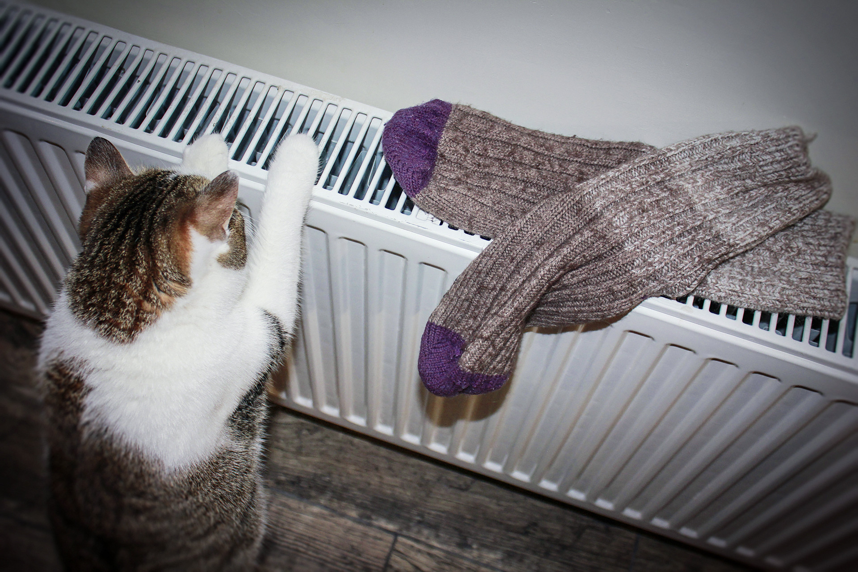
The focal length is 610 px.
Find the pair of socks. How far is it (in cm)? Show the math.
Pixel: (609, 231)
Edge pixels: (420, 207), (849, 224)
Size in pixels = sqrt((849 - 420)^2 + (224 - 207)^2) = 429 px
Physical size: about 38.0 cm
Depth = focal length * physical size / size in pixels = 610 * 38.0 / 429 = 54.0 cm
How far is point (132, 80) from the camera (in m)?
0.614
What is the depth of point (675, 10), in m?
0.536
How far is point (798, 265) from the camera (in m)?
0.540
